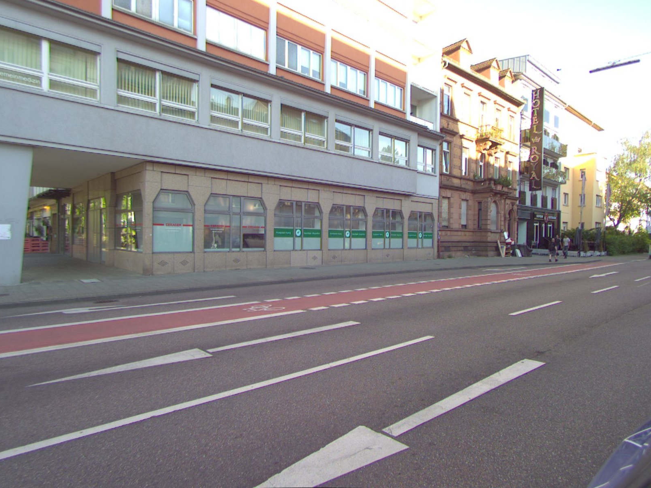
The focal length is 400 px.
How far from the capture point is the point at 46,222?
29833mm

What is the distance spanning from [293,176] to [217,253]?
4.94 m

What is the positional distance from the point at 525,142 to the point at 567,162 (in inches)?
470

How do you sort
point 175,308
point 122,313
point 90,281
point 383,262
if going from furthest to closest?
point 383,262, point 90,281, point 175,308, point 122,313

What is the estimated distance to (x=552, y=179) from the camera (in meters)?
41.2

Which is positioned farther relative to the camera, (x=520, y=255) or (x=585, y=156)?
(x=585, y=156)

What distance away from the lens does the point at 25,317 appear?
7.75 meters

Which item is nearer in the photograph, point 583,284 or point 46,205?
point 583,284

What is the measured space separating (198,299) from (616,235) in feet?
150

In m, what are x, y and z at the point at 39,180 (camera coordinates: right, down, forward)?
(-14.56, -3.12, 20.05)

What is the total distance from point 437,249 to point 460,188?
5.18 m

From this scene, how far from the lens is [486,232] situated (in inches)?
1195

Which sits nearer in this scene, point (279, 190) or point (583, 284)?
point (583, 284)

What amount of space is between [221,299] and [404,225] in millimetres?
16564

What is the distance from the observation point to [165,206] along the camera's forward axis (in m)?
14.8

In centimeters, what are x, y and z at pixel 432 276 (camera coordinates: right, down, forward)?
(439, 129, 1676)

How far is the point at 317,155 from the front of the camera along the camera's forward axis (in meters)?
19.3

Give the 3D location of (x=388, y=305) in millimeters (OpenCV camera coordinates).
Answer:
(1439, 1357, 9357)

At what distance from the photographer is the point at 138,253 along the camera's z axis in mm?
14900

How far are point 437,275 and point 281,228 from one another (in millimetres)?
7152

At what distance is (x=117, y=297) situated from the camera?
35.1 ft

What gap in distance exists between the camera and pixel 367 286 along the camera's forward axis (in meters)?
13.2

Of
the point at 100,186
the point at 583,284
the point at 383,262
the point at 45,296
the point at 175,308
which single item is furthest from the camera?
the point at 383,262
